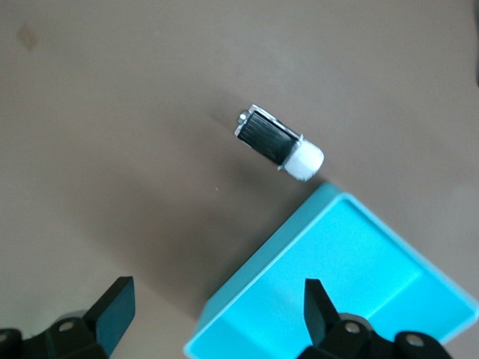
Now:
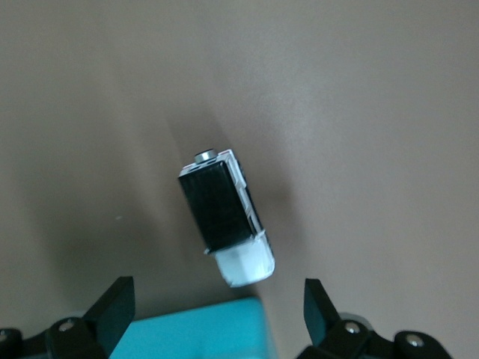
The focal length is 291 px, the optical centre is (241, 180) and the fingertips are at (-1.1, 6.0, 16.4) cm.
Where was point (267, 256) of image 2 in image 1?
[314, 149]
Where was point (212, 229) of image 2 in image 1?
[273, 152]
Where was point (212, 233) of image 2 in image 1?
[274, 154]
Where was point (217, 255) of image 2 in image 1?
[285, 166]
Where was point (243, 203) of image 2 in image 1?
[280, 125]
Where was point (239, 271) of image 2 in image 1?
[304, 169]
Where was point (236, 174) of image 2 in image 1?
[266, 114]
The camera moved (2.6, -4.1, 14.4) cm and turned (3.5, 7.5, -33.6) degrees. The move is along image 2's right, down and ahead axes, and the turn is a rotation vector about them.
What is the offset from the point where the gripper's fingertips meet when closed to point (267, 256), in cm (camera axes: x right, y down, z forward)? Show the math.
In image 1: (314, 149)
Lens distortion: small
With the camera's turn undone = (314, 149) rotated by (-3.5, -7.5, 33.6) degrees = (276, 200)
Parallax in y = 200 - 256 = -56 px
Pixels from centre = 200 - 180 = 20 px
Depth = (focal length × move down - pixels from centre × move ahead) / parallax = (291 × (-4.1) - 20 × 14.4) / (-56) = (-1193.1 - 288) / (-56) = -1481.1 / (-56) = 26.4 cm
Right of the camera = (x - centre x) × depth / focal length = (267 - 241) × 26.4 / 291 = 2.4 cm
Down from the camera = (y - centre y) × depth / focal length = (256 - 180) × 26.4 / 291 = 6.9 cm
Offset = (right, down, depth) - fingertips = (2.4, 6.9, 26.4) - (-1.1, 6.0, 16.4) = (3.5, 0.9, 10.0) cm
Between the fingers? no
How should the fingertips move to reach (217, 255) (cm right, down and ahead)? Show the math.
In image 1: (285, 166)
Lens distortion: small
With the camera's turn undone = (285, 166) rotated by (-3.5, -7.5, 33.6) degrees = (244, 198)
Parallax in y = 198 - 255 = -57 px
Pixels from centre = 198 - 180 = 18 px
Depth = (focal length × move down - pixels from centre × move ahead) / parallax = (291 × (-4.1) - 18 × 14.4) / (-57) = (-1193.1 - 259.2) / (-57) = -1452.3 / (-57) = 25.5 cm
Right of the camera = (x - centre x) × depth / focal length = (217 - 241) × 25.5 / 291 = -2.1 cm
Down from the camera = (y - centre y) × depth / focal length = (255 - 180) × 25.5 / 291 = 6.6 cm
Offset = (right, down, depth) - fingertips = (-2.1, 6.6, 25.5) - (-1.1, 6.0, 16.4) = (-1.0, 0.6, 9.1) cm
Between the fingers? no
